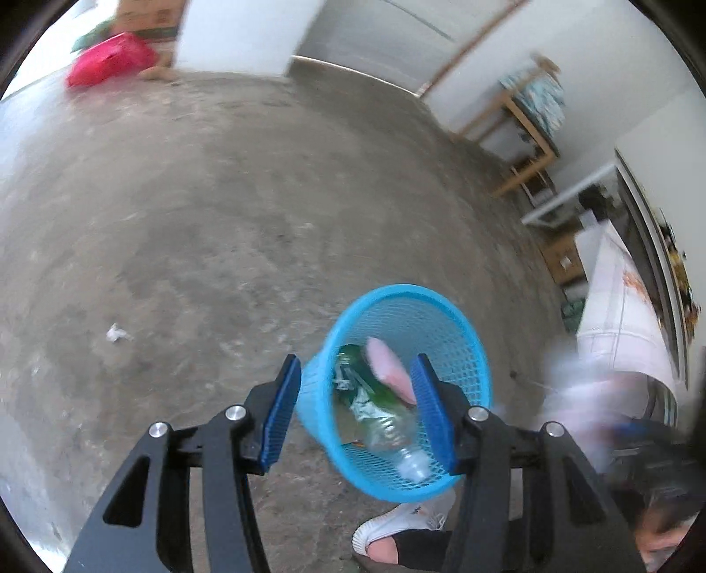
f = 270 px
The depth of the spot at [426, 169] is 87.1 cm.
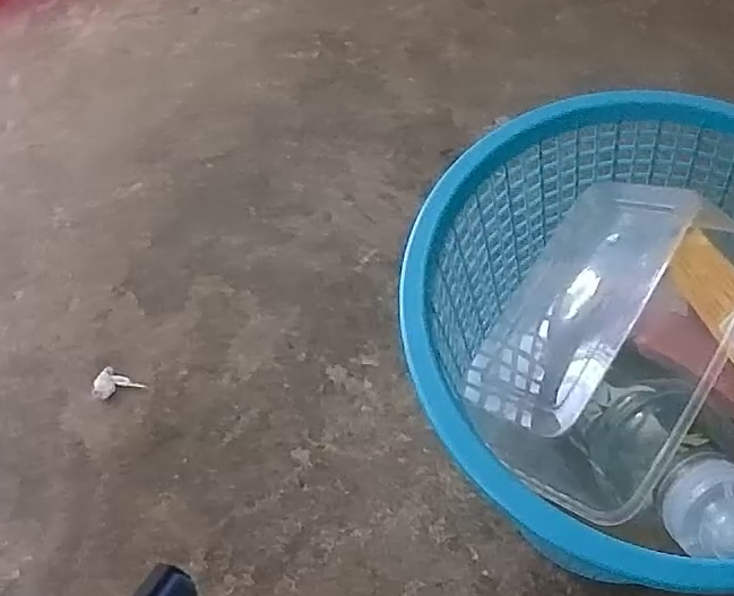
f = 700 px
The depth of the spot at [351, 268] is 56.3 cm.
